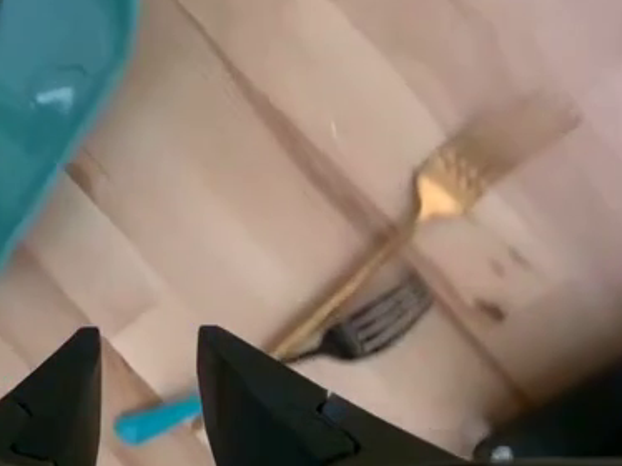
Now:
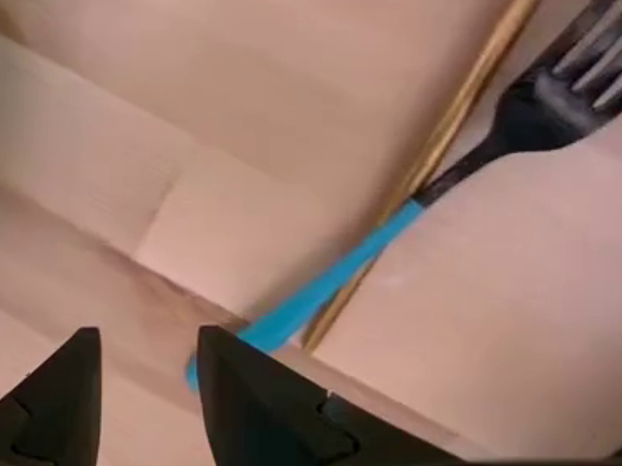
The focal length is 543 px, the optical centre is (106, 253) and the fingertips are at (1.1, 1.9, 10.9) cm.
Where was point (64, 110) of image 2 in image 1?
[102, 245]
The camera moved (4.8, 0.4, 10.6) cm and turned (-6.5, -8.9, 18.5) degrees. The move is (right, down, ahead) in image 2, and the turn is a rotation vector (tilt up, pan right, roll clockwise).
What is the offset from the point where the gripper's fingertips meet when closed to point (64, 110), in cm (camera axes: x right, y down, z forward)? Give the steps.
Same point in image 1: (102, 245)
Lens distortion: small
Corrected for the turn = (102, 245) rotated by (6.5, 8.9, -18.5) degrees = (173, 172)
Parallax in x = 173 − 64 = 109 px
Pixels from centre = 173 − 106 = 67 px
Depth = (focal length × move right − pixels from centre × move ahead) ÷ parallax = (543 × 4.8 − 67 × 10.6) ÷ 109 = (2606.4 − 710.2) ÷ 109 = 1896.2 ÷ 109 = 17.4 cm
Right of the camera = (x − centre x) × depth ÷ focal length = (64 − 106) × 17.4 ÷ 543 = -1.3 cm
Down from the camera = (y − centre y) × depth ÷ focal length = (110 − 253) × 17.4 ÷ 543 = -4.6 cm
Offset = (right, down, depth) − fingertips = (-1.3, -4.6, 17.4) − (1.1, 1.9, 10.9) = (-2.4, -6.5, 6.5) cm
Would closing now pinch that exact spot? no
